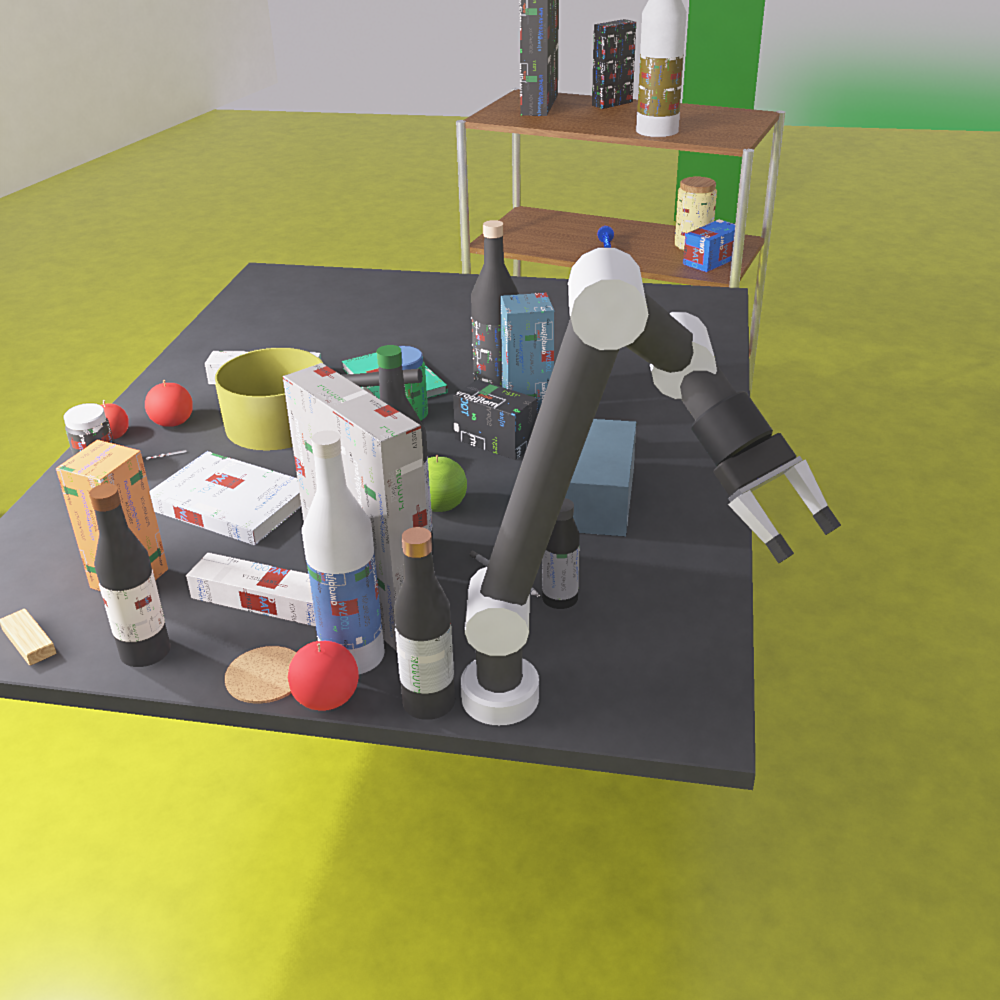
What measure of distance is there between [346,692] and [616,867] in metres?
0.813

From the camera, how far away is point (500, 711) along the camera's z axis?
1202 millimetres

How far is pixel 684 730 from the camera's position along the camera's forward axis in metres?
1.207

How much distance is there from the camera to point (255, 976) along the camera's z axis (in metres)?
1.675

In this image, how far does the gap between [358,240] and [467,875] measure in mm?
2978

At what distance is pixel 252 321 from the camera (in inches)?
83.53

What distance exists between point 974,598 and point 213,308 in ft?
5.628

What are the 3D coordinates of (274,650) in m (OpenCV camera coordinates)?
(-0.271, 0.181, 1.323)

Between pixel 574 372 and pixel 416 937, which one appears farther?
pixel 416 937

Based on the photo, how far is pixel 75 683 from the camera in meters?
1.288

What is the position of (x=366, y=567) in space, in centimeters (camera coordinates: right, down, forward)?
(-14.8, 7.5, 122.3)

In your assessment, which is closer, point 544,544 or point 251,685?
point 544,544

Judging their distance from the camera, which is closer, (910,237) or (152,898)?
(152,898)

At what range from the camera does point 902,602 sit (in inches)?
93.85

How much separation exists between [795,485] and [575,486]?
38.9 cm

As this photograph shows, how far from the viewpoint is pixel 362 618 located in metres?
1.251

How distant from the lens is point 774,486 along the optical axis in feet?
9.095
